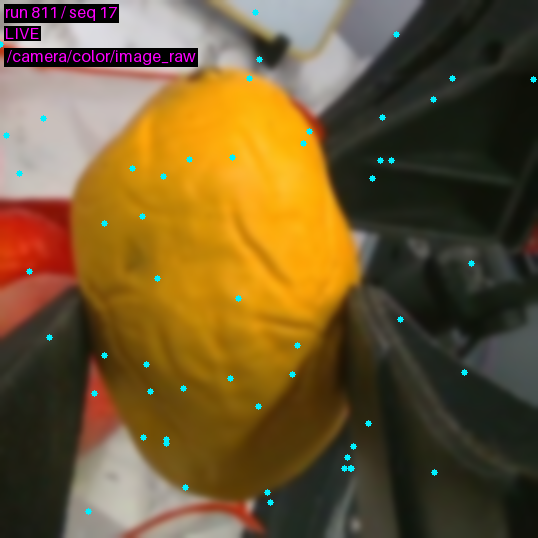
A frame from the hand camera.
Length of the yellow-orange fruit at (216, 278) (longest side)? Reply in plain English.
I'd guess 8.0 centimetres.
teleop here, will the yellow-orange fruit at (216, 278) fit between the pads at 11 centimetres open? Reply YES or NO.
YES
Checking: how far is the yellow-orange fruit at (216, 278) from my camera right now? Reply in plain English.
Around 12.7 centimetres.
